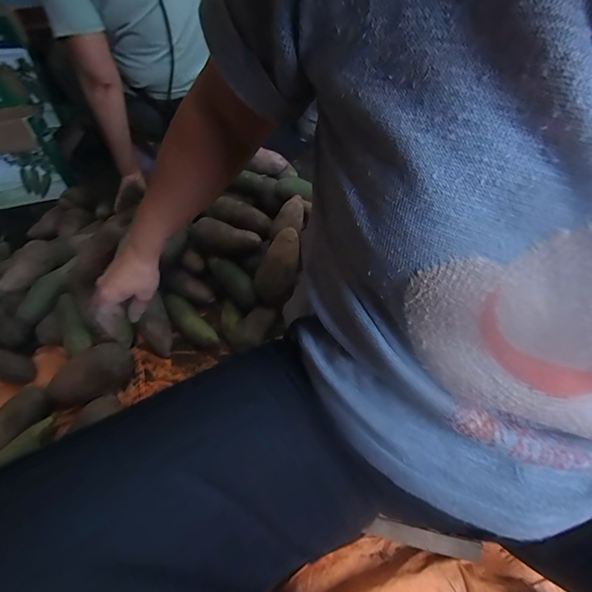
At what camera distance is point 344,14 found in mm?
134

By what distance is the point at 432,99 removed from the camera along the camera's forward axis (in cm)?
12.9

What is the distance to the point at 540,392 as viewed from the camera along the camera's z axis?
164mm

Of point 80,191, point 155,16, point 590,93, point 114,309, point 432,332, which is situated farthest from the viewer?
point 80,191

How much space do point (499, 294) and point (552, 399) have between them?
0.07m

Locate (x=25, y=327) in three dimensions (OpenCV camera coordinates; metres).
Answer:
(-0.619, 0.072, 0.751)

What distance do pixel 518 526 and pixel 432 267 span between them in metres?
0.18

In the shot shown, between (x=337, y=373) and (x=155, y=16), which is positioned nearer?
(x=337, y=373)

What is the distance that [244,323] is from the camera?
2.399 feet

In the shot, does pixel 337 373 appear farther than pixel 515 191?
Yes

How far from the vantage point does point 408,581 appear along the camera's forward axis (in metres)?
0.45

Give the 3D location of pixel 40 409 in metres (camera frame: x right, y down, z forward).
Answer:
(-0.487, 0.216, 0.625)

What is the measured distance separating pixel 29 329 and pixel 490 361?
36.41 inches

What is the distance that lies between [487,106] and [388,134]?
0.04 meters

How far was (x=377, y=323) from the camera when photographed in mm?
202

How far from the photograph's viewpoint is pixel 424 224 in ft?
0.48

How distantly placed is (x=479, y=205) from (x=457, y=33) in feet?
0.20

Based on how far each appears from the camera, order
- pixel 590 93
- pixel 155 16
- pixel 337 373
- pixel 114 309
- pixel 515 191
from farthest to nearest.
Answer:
pixel 155 16 → pixel 114 309 → pixel 337 373 → pixel 515 191 → pixel 590 93

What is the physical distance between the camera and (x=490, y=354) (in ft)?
0.54

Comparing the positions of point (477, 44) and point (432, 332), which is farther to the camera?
point (432, 332)

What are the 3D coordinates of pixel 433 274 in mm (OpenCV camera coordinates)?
(64, -10, 152)

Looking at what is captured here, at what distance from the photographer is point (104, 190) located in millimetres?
1159

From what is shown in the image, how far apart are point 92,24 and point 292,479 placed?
0.97 metres
